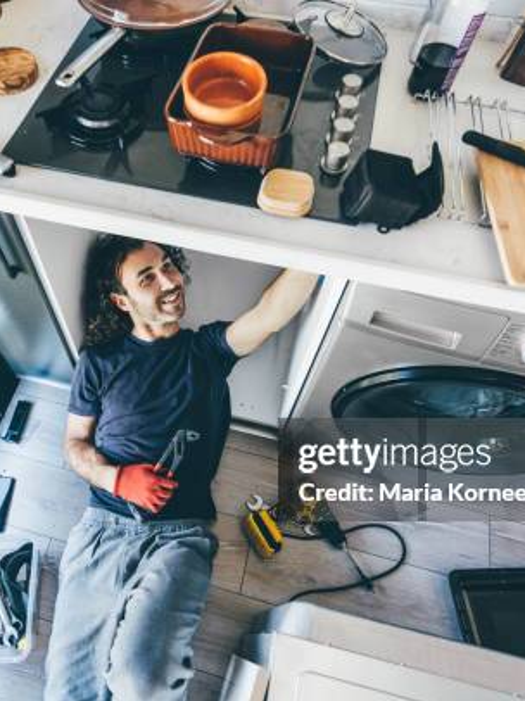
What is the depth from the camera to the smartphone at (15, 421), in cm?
185.4
